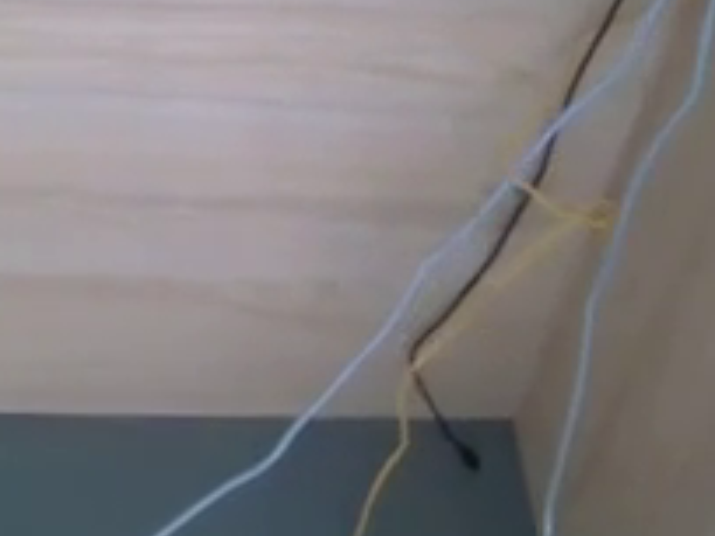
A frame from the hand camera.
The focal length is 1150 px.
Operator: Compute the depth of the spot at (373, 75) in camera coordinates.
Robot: ~93 cm.
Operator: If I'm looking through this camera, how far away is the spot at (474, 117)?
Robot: ~97 cm.
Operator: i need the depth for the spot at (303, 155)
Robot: ~98 cm.
